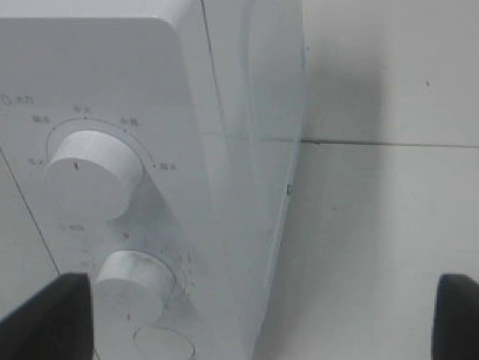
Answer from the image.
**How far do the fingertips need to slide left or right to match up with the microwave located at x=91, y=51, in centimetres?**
6.2 centimetres to the left

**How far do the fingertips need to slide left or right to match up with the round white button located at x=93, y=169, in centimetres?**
6.6 centimetres to the left

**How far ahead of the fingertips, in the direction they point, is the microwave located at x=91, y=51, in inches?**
Around 4.9 inches

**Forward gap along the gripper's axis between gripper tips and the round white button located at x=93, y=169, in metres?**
Around 0.124 metres

